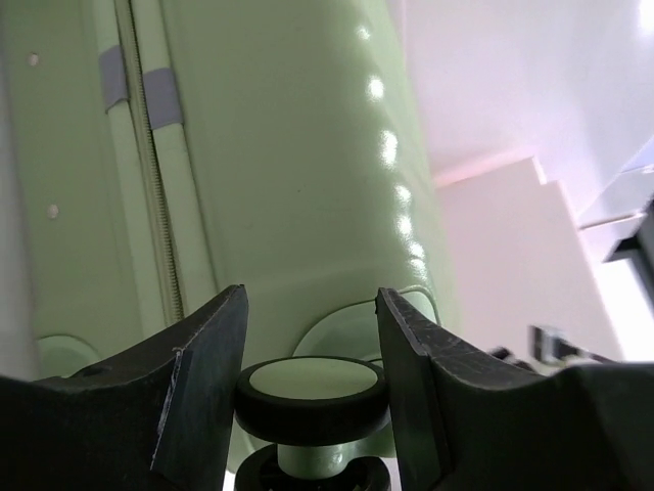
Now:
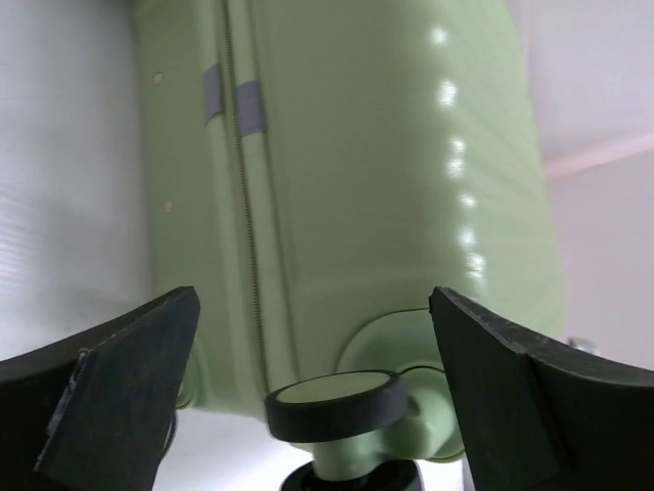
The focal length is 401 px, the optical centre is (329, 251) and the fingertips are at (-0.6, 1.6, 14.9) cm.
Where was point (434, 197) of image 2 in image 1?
[374, 188]
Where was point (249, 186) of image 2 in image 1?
[165, 182]
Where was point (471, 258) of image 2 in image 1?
[414, 246]
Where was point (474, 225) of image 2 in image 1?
[411, 215]
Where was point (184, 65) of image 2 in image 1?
[72, 45]
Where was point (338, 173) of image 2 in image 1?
[271, 166]
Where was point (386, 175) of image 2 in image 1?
[324, 166]
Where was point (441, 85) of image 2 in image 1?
[372, 80]
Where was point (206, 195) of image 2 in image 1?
[108, 195]
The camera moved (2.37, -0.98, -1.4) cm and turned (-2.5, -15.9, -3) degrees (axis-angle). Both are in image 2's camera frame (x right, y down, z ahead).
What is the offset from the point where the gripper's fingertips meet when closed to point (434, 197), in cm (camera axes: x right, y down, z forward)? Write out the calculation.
In image 1: (374, 188)
Lens distortion: small
With the camera's turn undone = (374, 188) rotated by (2.5, 15.9, 3) degrees = (498, 170)
Shift in x = 498 - 434 = 64 px
Pixels from centre = 498 - 329 = 169 px
Depth = (focal length · move right - pixels from centre · move ahead) / shift = (401 · 2.37 - 169 · (-1.4)) / 64 = (950.37 - (-236.6)) / 64 = 1186.97 / 64 = 18.5 cm
Right of the camera = (x - centre x) · depth / focal length = (434 - 329) · 18.5 / 401 = 4.8 cm
Down from the camera = (y - centre y) · depth / focal length = (197 - 251) · 18.5 / 401 = -2.5 cm
From the fingertips = (right, down, depth) - fingertips = (4.8, -2.5, 18.5) - (-0.6, 1.6, 14.9) = (5.4, -4.1, 3.6) cm
Would the fingertips close on that exact spot? no
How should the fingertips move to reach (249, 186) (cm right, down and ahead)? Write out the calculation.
In image 1: (165, 182)
Lens distortion: small
With the camera's turn undone = (165, 182) rotated by (2.5, 15.9, 3) degrees = (288, 164)
Shift in x = 288 - 249 = 39 px
Pixels from centre = 288 - 329 = -41 px
Depth = (focal length · move right - pixels from centre · move ahead) / shift = (401 · 2.37 - (-41) · (-1.4)) / 39 = (950.37 - 57.4) / 39 = 892.97 / 39 = 22.9 cm
Right of the camera = (x - centre x) · depth / focal length = (249 - 329) · 22.9 / 401 = -4.6 cm
Down from the camera = (y - centre y) · depth / focal length = (186 - 251) · 22.9 / 401 = -3.7 cm
From the fingertips = (right, down, depth) - fingertips = (-4.6, -3.7, 22.9) - (-0.6, 1.6, 14.9) = (-4.0, -5.3, 8.0) cm
Would the fingertips close on that exact spot? no
